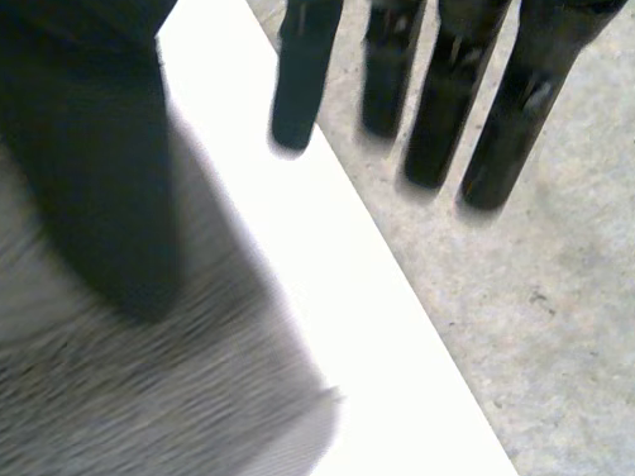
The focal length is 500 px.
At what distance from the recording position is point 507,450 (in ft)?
1.682

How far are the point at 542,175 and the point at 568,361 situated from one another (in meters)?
0.183

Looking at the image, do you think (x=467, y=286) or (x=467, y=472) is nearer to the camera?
(x=467, y=472)

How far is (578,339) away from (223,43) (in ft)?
1.402

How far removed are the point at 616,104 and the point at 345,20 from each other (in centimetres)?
27.3

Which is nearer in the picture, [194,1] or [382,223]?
[194,1]

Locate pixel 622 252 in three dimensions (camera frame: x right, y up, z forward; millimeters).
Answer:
(280, -14, 461)

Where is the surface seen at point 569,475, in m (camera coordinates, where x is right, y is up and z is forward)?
(0.254, -0.239, 0.495)

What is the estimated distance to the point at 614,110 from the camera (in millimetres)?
454

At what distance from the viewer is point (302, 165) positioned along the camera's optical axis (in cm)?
44.5

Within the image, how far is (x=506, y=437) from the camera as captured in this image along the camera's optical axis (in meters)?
0.512

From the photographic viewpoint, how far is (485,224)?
503 millimetres

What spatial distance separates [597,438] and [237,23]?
0.537 meters

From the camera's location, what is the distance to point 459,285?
1.696ft

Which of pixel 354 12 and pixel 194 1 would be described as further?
pixel 354 12

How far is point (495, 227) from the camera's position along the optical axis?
0.500 m

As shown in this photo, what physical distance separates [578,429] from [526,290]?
0.147 m

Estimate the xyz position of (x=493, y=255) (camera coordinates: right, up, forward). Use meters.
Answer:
(0.176, -0.017, 0.502)

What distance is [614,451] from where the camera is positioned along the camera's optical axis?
478 millimetres

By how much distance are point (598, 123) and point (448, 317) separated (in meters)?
0.230

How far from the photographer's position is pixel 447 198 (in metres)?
0.515
